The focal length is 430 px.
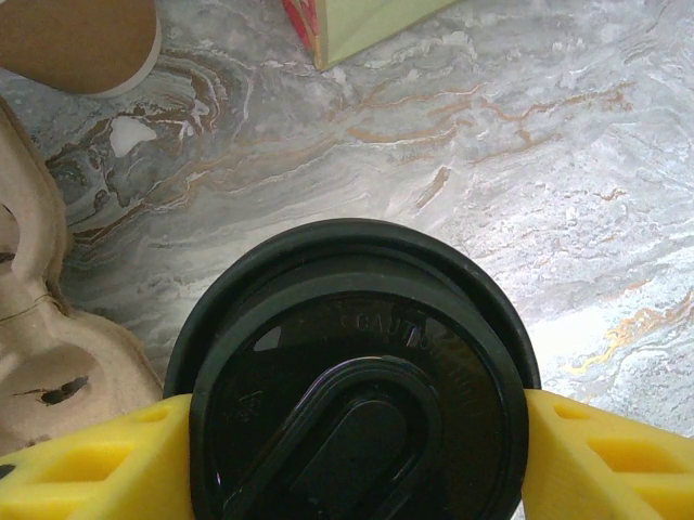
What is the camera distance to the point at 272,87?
0.205 metres

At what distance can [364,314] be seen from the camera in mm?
83

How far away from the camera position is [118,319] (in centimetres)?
20.4

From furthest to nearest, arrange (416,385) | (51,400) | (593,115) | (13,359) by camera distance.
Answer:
(593,115) → (51,400) → (13,359) → (416,385)

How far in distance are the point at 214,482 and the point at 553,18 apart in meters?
0.243

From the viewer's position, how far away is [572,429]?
7.2cm

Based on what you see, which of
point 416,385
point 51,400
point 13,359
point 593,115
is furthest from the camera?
point 593,115

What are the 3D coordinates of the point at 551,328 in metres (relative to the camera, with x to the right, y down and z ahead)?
(0.099, 0.034, 0.211)

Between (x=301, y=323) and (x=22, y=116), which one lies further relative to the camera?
(x=22, y=116)

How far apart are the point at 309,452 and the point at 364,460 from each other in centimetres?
1.1

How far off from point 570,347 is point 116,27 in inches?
9.63

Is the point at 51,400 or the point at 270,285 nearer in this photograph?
the point at 270,285

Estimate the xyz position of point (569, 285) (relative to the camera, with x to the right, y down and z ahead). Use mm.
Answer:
(109, 12, 211)

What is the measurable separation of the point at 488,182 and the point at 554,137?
0.041 m

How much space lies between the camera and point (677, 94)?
21.2 cm

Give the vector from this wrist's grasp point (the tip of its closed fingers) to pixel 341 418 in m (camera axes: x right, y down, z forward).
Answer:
(-0.003, -0.005, -0.011)

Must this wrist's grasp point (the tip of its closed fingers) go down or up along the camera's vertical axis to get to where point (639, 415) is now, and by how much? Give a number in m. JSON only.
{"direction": "down", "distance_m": 0.044}

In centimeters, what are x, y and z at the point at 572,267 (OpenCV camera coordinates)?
(11.0, 0.3, 21.1)

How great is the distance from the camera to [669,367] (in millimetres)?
214

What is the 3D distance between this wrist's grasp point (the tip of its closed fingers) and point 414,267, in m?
0.036

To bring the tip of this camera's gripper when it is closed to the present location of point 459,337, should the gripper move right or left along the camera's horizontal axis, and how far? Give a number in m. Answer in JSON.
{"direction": "right", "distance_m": 0.020}

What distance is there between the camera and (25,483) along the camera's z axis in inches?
2.36

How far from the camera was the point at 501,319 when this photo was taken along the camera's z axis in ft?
0.320

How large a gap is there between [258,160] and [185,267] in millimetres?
62

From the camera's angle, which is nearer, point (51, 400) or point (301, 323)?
point (301, 323)

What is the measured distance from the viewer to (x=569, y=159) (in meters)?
0.211

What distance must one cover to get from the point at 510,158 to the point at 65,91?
8.31 inches
